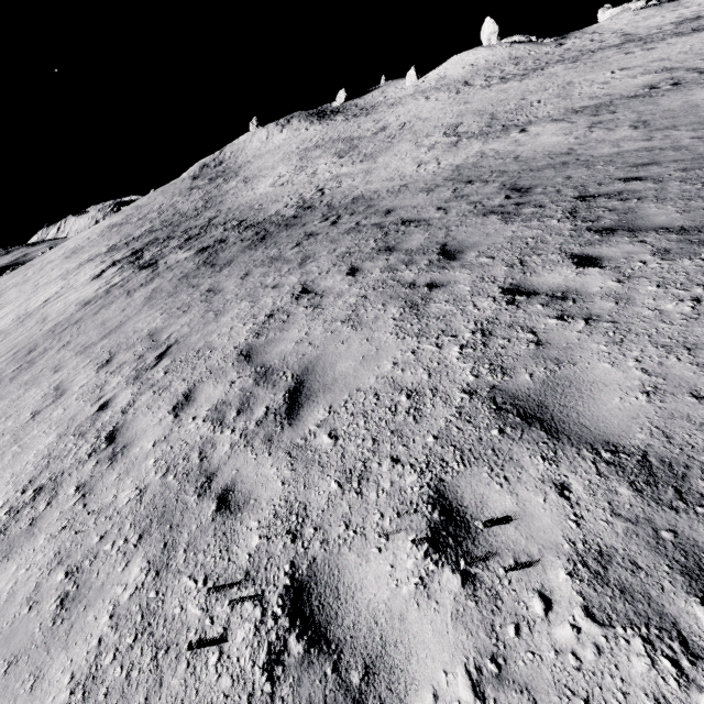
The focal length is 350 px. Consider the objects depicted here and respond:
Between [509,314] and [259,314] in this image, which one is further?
[259,314]

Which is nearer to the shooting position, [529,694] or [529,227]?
[529,694]

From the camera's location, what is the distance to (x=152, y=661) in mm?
2285

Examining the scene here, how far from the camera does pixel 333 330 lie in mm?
5293

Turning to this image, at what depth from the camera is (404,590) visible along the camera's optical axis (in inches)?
82.7

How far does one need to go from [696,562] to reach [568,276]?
350 cm

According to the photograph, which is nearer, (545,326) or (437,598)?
(437,598)

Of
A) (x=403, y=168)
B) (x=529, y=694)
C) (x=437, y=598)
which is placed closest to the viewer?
(x=529, y=694)

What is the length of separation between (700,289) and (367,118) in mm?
52475

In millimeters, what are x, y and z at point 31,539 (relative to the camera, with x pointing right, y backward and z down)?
(-3384, -3715, 1979)

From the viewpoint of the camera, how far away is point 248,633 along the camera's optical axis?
2.22 metres

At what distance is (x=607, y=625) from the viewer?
5.51 feet

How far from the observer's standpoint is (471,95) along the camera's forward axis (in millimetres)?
32500

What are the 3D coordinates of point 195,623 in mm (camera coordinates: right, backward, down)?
(-1065, -2393, 1843)

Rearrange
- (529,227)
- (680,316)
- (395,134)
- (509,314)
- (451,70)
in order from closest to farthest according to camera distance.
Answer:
(680,316) → (509,314) → (529,227) → (395,134) → (451,70)

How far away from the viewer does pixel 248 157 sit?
5912 cm

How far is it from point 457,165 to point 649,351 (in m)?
15.4

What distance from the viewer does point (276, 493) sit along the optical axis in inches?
121

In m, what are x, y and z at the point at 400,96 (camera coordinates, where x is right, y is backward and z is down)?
(7.07, -50.88, -36.96)

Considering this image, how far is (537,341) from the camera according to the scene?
3561mm

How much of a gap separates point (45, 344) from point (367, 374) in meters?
12.4

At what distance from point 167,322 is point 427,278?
6431 millimetres

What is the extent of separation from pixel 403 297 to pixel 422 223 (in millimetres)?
4251
